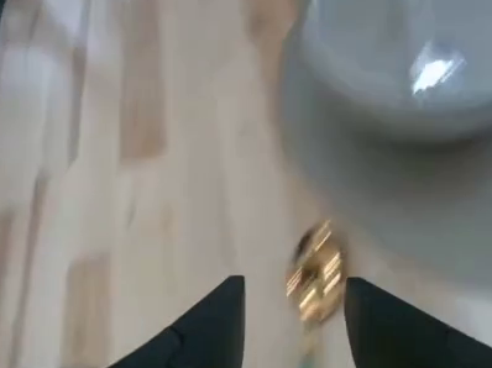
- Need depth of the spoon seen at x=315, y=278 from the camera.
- about 0.241 m
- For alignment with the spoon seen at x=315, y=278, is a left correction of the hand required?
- no
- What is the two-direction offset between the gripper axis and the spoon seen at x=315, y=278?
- right 0.023 m and down 0.060 m
